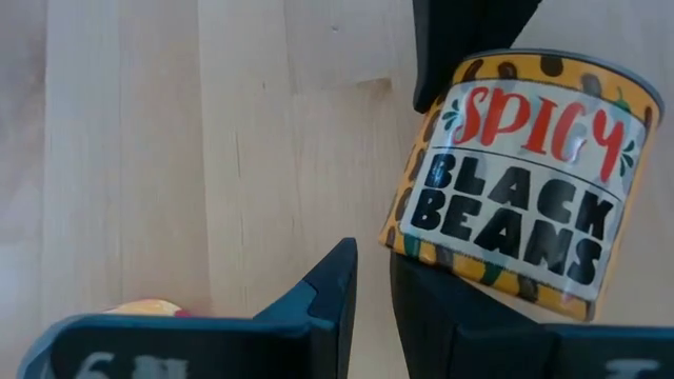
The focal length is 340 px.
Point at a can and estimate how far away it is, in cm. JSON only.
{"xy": [511, 205], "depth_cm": 7.1}
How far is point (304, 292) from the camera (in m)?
0.068
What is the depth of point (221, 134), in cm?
16.9
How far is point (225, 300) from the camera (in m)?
0.156
